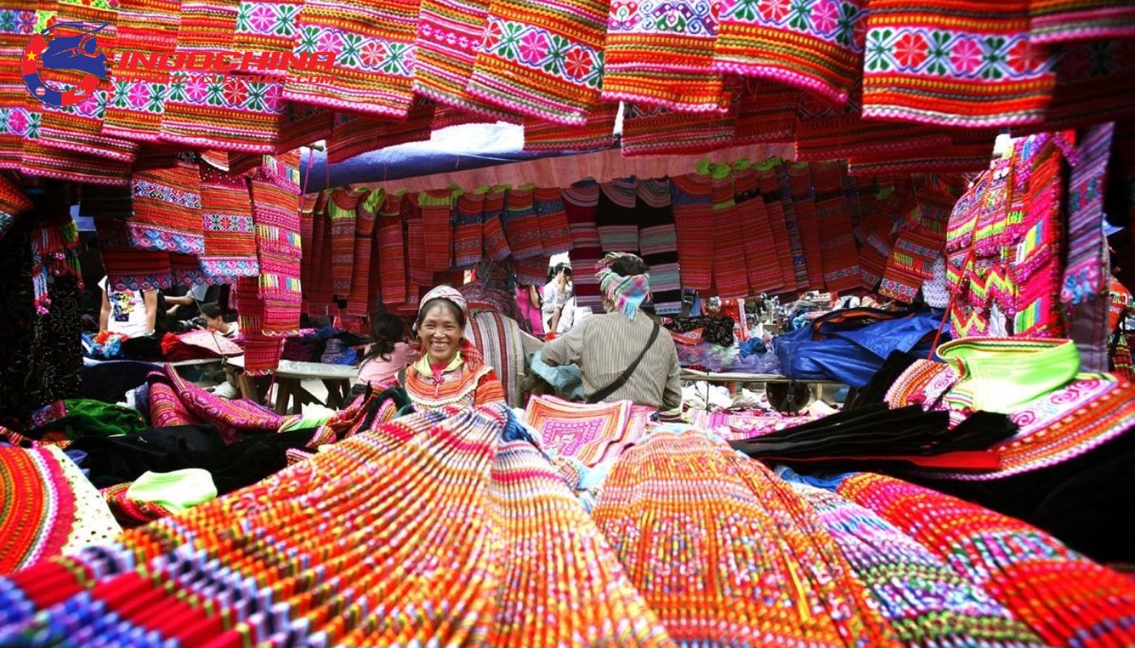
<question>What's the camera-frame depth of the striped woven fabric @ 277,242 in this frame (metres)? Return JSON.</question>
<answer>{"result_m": 3.138}</answer>
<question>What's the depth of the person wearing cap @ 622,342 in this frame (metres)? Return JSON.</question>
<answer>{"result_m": 3.701}</answer>
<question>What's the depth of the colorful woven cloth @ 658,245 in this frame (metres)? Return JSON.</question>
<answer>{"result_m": 4.260}</answer>
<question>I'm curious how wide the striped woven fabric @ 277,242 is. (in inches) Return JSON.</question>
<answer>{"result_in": 6.1}</answer>
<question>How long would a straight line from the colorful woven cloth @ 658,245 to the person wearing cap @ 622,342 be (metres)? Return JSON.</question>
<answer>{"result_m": 0.767}</answer>
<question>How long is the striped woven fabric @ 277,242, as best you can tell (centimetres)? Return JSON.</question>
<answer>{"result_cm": 66.8}</answer>
